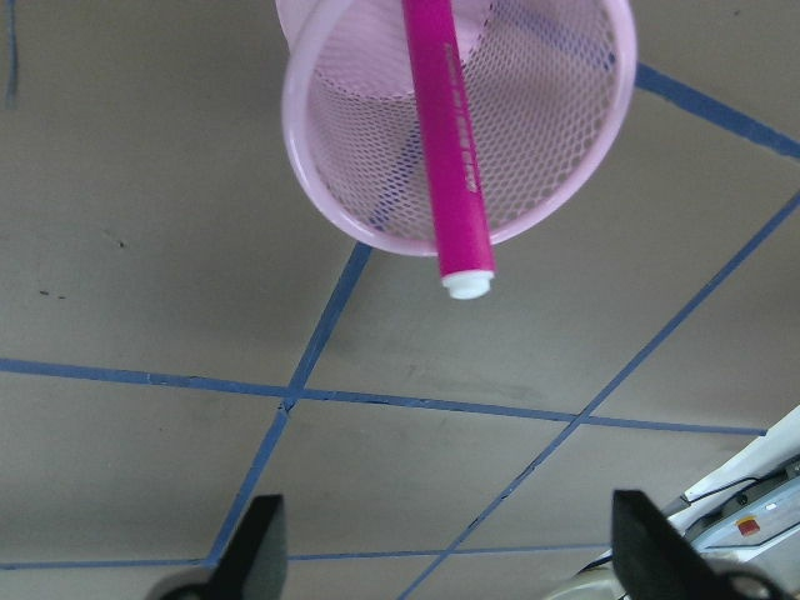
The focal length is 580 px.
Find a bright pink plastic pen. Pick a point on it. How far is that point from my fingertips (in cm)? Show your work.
Where the fingertips would meet: at (445, 509), depth ≈ 16.0 cm
Bright pink plastic pen: at (445, 125), depth ≈ 15.6 cm
Forward = object depth - fingertip depth = 15.6 - 16.0 = -0.4 cm
Right of the fingertips ≈ 0.0 cm
Down from the fingertips ≈ -10.4 cm
Total distance = √(forward² + right² + down²) = √((-0.4)² + 0.0² + (-10.4)²) = 10.4 cm
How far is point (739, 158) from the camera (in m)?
0.32
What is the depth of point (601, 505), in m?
0.61
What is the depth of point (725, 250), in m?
0.37
